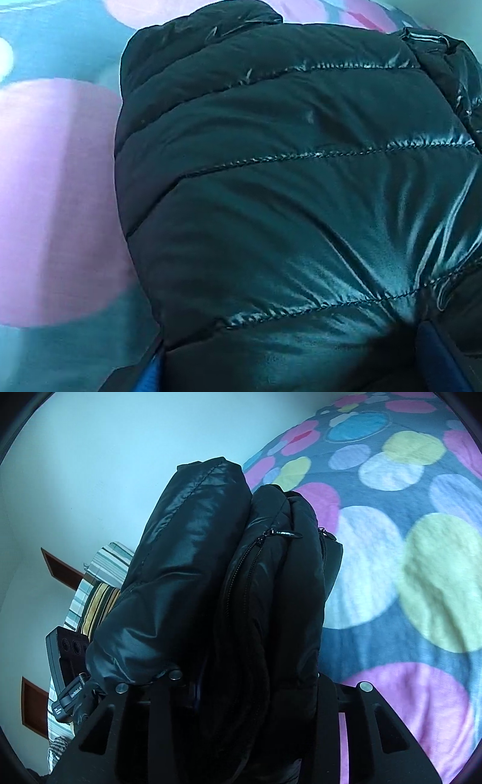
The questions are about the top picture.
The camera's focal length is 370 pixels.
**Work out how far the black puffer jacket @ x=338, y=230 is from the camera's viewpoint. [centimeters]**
10.7 centimeters

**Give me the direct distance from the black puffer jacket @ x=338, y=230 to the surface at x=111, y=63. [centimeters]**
23.9 centimeters

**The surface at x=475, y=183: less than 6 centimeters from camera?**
No

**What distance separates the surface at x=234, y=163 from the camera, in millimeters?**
120 millimeters

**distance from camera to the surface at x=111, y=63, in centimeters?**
27.0 centimeters

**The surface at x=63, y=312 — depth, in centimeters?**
15.7 centimeters

